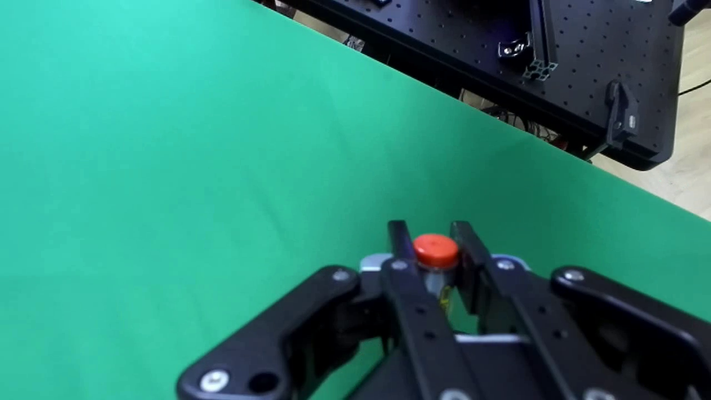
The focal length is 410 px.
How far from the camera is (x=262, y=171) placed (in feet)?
1.32

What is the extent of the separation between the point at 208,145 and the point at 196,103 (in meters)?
0.05

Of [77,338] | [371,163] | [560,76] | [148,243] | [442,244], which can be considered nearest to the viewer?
[442,244]

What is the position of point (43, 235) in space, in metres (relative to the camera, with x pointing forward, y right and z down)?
(0.346, -0.266, 0.029)

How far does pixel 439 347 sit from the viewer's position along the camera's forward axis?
0.274ft

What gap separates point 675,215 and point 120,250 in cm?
57.6

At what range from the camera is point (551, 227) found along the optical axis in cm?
43.1

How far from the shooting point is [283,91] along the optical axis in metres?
0.45

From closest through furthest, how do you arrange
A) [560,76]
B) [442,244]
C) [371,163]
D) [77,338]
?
[442,244]
[77,338]
[371,163]
[560,76]

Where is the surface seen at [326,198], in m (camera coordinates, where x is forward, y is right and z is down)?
(0.403, -0.031, -0.004)

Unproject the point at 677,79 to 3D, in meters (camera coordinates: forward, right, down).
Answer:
(0.559, 0.439, -0.169)

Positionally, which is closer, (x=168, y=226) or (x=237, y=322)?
(x=237, y=322)

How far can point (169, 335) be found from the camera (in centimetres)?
33.1

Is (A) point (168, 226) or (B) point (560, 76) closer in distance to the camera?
(A) point (168, 226)

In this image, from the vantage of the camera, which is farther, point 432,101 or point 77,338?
point 432,101

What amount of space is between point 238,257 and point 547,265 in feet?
0.99

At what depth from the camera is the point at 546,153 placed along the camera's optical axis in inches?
18.49

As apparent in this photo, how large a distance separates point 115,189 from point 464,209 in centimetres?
33.6

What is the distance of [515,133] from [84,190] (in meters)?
0.45

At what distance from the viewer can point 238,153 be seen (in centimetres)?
40.7

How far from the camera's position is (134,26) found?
44.9cm

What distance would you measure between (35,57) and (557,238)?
0.57 m

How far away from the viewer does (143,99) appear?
414 mm
